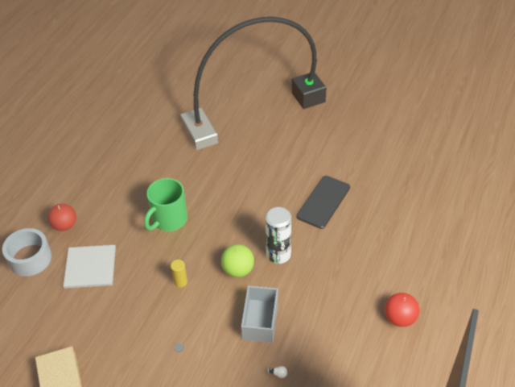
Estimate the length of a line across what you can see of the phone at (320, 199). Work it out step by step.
Physical size ≈ 7.2 cm
Opposite edges: (311, 193), (335, 210)
Size in the image = √((335 − 311)² + (210 − 193)²) = 29 px
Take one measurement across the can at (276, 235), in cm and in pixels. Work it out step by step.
Physical size ≈ 5.2 cm
Opposite edges: (265, 235), (290, 235)
Size in the image = 290 − 265 = 25 px
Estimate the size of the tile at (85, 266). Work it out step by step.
Physical size ≈ 10.4 cm
Opposite edges: (66, 267), (114, 265)
Size in the image = √((114 − 66)² + (267 − 265)²) = 48 px
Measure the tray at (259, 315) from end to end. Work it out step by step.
Physical size ≈ 11.0 cm
Opposite edges: (256, 340), (263, 287)
Size in the image = √((263 − 256)² + (340 − 287)²) = 53 px
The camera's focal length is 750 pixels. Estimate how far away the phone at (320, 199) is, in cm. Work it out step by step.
Depth = focal length × physical size ÷ size in the image = 750 × 7.2 ÷ 29 = 186.2 cm
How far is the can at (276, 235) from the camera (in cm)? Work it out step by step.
Depth = focal length × physical size ÷ size in the image = 750 × 5.2 ÷ 25 = 156.0 cm
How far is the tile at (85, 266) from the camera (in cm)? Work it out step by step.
Depth = focal length × physical size ÷ size in the image = 750 × 10.4 ÷ 48 = 162.5 cm
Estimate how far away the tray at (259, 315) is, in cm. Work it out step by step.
Depth = focal length × physical size ÷ size in the image = 750 × 11.0 ÷ 53 = 155.7 cm
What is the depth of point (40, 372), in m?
1.436
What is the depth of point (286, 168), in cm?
181.6
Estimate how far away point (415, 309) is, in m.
1.485
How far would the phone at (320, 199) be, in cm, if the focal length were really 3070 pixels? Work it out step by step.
Depth = focal length × physical size ÷ size in the image = 3070 × 7.2 ÷ 29 = 762.2 cm
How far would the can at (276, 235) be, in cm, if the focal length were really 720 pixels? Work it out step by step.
Depth = focal length × physical size ÷ size in the image = 720 × 5.2 ÷ 25 = 149.8 cm
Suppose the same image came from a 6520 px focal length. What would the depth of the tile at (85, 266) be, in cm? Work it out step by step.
Depth = focal length × physical size ÷ size in the image = 6520 × 10.4 ÷ 48 = 1412.7 cm
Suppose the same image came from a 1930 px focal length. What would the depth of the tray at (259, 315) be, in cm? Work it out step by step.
Depth = focal length × physical size ÷ size in the image = 1930 × 11.0 ÷ 53 = 400.6 cm
